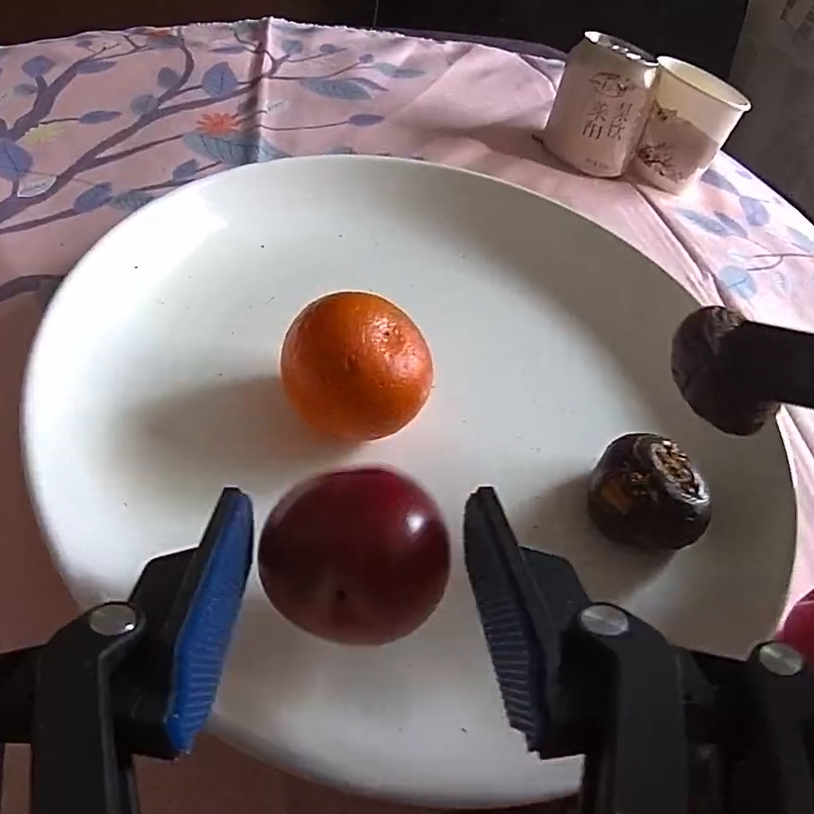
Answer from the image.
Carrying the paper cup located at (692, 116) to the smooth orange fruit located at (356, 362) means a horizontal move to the left in the frame.
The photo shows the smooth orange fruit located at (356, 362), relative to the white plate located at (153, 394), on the right.
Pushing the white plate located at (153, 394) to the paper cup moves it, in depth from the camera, farther
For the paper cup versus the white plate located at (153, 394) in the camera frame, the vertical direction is up.
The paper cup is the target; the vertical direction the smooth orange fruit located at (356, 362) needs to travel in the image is up.
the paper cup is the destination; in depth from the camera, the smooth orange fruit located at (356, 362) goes farther
